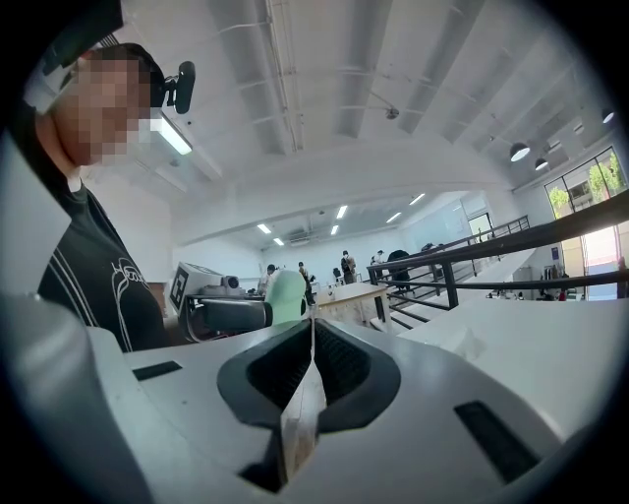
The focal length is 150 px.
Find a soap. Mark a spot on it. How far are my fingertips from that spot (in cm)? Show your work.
Where the fingertips would meet: pixel (305, 318), depth: about 10.7 cm
Soap: pixel (287, 292), depth: about 13.2 cm
Ahead = object depth - fingertip depth = 13.2 - 10.7 = 2.5 cm
Right of the fingertips: about -1.8 cm
Down from the fingertips: about -1.2 cm
Straight-line distance = sqrt(ahead^2 + right^2 + down^2) = sqrt(2.5^2 + (-1.8)^2 + (-1.2)^2) = 3.3 cm
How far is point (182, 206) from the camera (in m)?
2.523
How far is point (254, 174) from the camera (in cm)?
258.7
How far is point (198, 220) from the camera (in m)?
2.480
